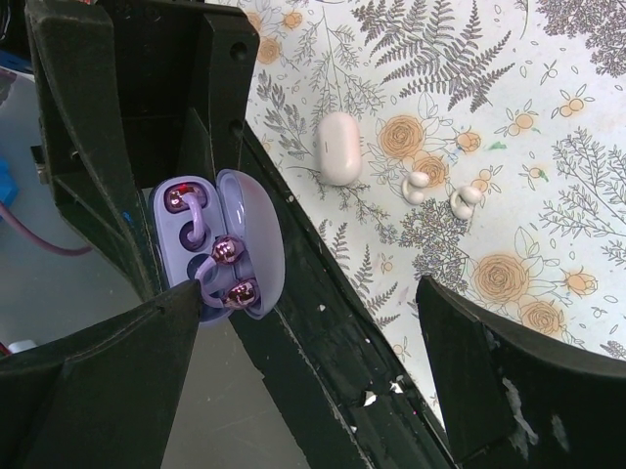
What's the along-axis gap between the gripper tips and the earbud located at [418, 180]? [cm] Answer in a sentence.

The earbud located at [418, 180] lies ahead of the gripper tips, along the gripper axis, by 16.6 cm.

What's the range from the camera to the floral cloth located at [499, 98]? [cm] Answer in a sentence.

In this image, the depth of the floral cloth is roughly 31.5 cm.

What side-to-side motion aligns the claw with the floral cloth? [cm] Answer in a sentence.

In the left-right direction, the floral cloth is displaced from the claw by 15.4 cm right.

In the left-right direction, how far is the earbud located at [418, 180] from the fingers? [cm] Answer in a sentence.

The off-center distance of the earbud located at [418, 180] from the gripper centerline is 8.9 cm right.

